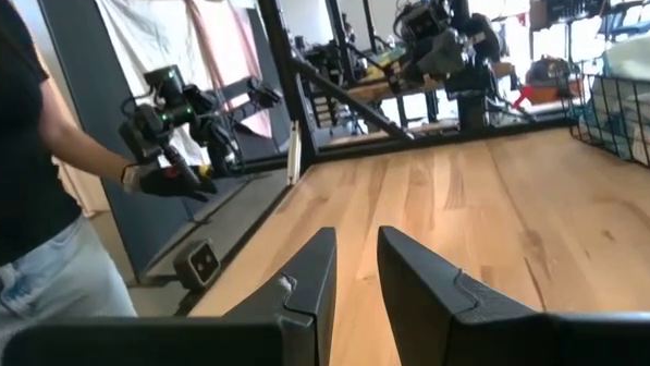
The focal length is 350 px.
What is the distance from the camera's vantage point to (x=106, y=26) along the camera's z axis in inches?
110.58

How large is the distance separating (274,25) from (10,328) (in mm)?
730

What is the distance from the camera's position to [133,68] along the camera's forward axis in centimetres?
298.8

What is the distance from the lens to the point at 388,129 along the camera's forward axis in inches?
30.11

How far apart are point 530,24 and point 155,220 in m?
4.303

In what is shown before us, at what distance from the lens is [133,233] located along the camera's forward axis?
108.83 inches

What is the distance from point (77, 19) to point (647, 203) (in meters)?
3.291

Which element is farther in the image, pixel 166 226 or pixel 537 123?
pixel 166 226

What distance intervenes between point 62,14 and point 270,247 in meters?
2.879

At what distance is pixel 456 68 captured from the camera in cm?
52.1

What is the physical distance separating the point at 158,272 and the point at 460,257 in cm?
279.0

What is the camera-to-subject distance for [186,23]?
353.2 centimetres

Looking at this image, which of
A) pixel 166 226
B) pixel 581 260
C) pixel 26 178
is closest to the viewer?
pixel 581 260

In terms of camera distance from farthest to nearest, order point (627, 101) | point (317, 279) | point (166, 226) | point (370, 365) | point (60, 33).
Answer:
point (166, 226) → point (60, 33) → point (627, 101) → point (370, 365) → point (317, 279)

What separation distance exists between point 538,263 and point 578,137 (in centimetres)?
38.0

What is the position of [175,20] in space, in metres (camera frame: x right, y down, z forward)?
(-1.440, -1.574, 3.453)

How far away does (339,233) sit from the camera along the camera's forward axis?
49.6cm

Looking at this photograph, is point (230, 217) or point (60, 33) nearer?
point (230, 217)

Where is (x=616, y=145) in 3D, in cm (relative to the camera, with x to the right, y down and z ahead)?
(42.3, -5.4, 49.9)

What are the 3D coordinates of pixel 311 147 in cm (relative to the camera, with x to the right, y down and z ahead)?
(-3.0, -8.3, 83.6)

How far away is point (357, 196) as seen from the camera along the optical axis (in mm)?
599

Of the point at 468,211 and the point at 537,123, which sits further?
the point at 537,123

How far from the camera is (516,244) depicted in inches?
14.82
